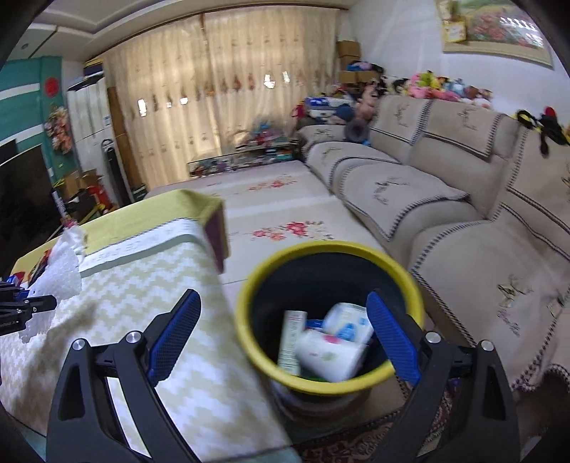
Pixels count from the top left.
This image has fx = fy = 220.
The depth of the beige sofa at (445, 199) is 0.8 m.
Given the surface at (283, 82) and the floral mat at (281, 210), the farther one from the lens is the surface at (283, 82).
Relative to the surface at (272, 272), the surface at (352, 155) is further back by 1.1 m.
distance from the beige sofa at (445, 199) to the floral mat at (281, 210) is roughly 1.0 m
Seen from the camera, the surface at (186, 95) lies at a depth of 2.1 m.
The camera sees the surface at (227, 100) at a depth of 2.2 m.
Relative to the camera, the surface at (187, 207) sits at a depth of 0.4 m.
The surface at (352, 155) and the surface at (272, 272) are 1.3 m apart.
